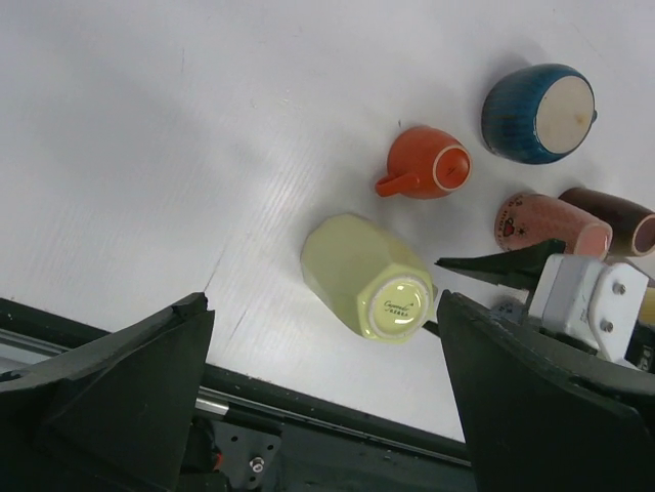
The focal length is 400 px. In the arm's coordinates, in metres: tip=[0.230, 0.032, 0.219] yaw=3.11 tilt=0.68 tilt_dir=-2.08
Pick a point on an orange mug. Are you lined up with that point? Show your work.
Orange mug: pixel (430, 169)
Spot straight below the gripper: (245, 206)
Gap right in the picture ≈ 0.139 m
Gap up in the picture ≈ 0.029 m
Picture right, in the arm's axes = (cos(yaw), sin(yaw)) = (cos(3.11), sin(3.11)) = (-1.000, 0.032)
Picture up, in the arm's axes = (-sin(yaw), cos(yaw)) = (-0.032, -1.000)
Move = gap right × picture right + gap up × picture up = 0.139 × (-1.000, 0.032) + 0.029 × (-0.032, -1.000) = (-0.140, -0.025) m
Target = tip + move = (0.230, 0.032) + (-0.140, -0.025) = (0.090, 0.007) m
Distance to move = √((-0.140)² + (-0.025)²) = 0.142 m
Lined up (within 0.02 m)? 0.142 ≥ 0.02, so no
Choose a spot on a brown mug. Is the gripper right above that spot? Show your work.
Brown mug: pixel (614, 217)
Spot straight below the gripper: (245, 206)
Gap right in the picture ≈ 0.341 m
Gap up in the picture ≈ -0.021 m
Picture right, in the arm's axes = (cos(yaw), sin(yaw)) = (cos(3.11), sin(3.11)) = (-1.000, 0.032)
Picture up, in the arm's axes = (-sin(yaw), cos(yaw)) = (-0.032, -1.000)
Move = gap right × picture right + gap up × picture up = 0.341 × (-1.000, 0.032) + (-0.021) × (-0.032, -1.000) = (-0.340, 0.032) m
Target = tip + move = (0.230, 0.032) + (-0.340, 0.032) = (-0.110, 0.064) m
Distance to move = √((-0.340)² + 0.032²) = 0.342 m
Lined up (within 0.02 m)? 0.342 ≥ 0.02, so no
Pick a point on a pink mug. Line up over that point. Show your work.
Pink mug: pixel (548, 227)
Spot straight below the gripper: (245, 206)
Gap right in the picture ≈ 0.264 m
Gap up in the picture ≈ -0.026 m
Picture right, in the arm's axes = (cos(yaw), sin(yaw)) = (cos(3.11), sin(3.11)) = (-1.000, 0.032)
Picture up, in the arm's axes = (-sin(yaw), cos(yaw)) = (-0.032, -1.000)
Move = gap right × picture right + gap up × picture up = 0.264 × (-1.000, 0.032) + (-0.026) × (-0.032, -1.000) = (-0.263, 0.034) m
Target = tip + move = (0.230, 0.032) + (-0.263, 0.034) = (-0.033, 0.066) m
Distance to move = √((-0.263)² + 0.034²) = 0.265 m
Lined up before the move (within 0.02 m)? 0.265 ≥ 0.02, so no
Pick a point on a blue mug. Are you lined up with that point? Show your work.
Blue mug: pixel (537, 114)
Spot straight below the gripper: (245, 206)
Gap right in the picture ≈ 0.230 m
Gap up in the picture ≈ 0.072 m
Picture right, in the arm's axes = (cos(yaw), sin(yaw)) = (cos(3.11), sin(3.11)) = (-1.000, 0.032)
Picture up, in the arm's axes = (-sin(yaw), cos(yaw)) = (-0.032, -1.000)
Move = gap right × picture right + gap up × picture up = 0.230 × (-1.000, 0.032) + 0.072 × (-0.032, -1.000) = (-0.232, -0.065) m
Target = tip + move = (0.230, 0.032) + (-0.232, -0.065) = (-0.002, -0.033) m
Distance to move = √((-0.232)² + (-0.065)²) = 0.241 m
Lined up (within 0.02 m)? 0.241 ≥ 0.02, so no
